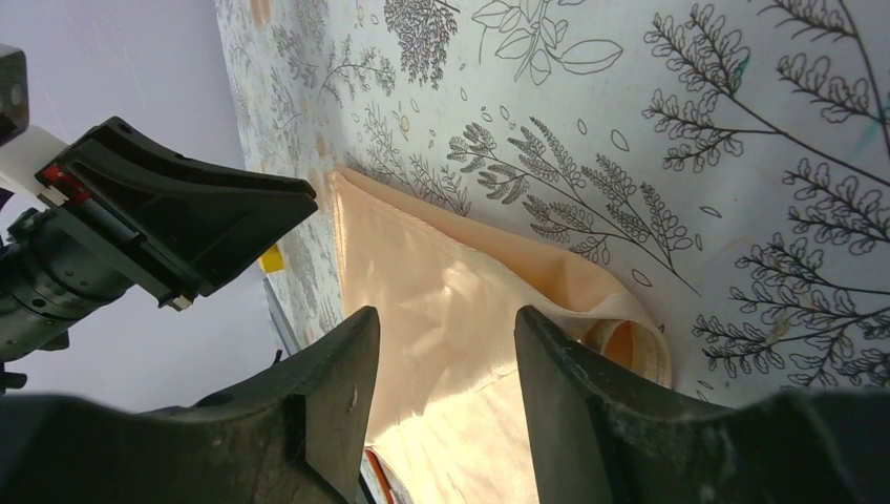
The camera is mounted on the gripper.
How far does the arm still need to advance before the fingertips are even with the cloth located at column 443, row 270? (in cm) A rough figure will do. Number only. 5
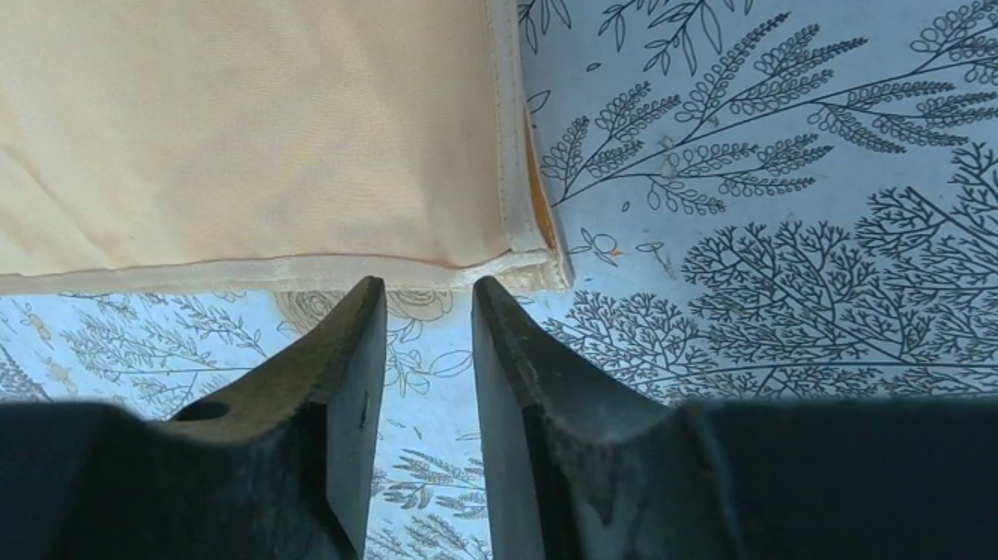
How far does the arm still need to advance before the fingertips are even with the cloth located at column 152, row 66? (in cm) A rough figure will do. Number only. 8
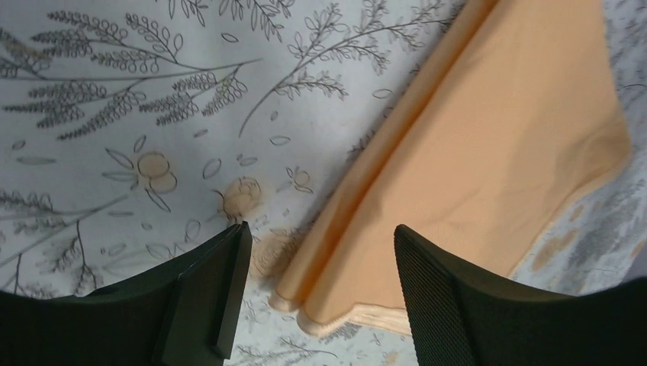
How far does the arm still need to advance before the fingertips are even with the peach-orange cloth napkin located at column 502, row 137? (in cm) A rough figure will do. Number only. 8
